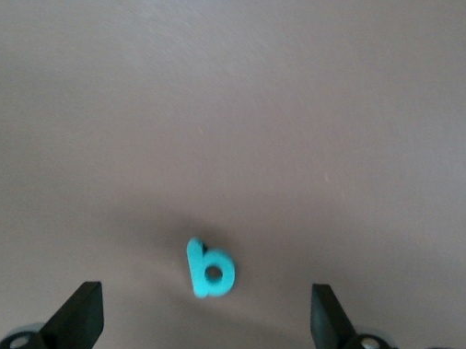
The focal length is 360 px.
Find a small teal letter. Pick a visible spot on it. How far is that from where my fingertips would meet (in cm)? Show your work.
Where the fingertips would meet: at (209, 292), depth ≈ 16.4 cm
Small teal letter: at (201, 258), depth ≈ 19.8 cm
Ahead = object depth - fingertip depth = 19.8 - 16.4 = 3.4 cm
Right of the fingertips ≈ -0.7 cm
Down from the fingertips ≈ -0.7 cm
Straight-line distance = √(ahead² + right² + down²) = √(3.4² + (-0.7)² + (-0.7)²) = 3.5 cm
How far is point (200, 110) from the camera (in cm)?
19.9
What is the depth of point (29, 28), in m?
0.200
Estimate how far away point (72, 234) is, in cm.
20.9
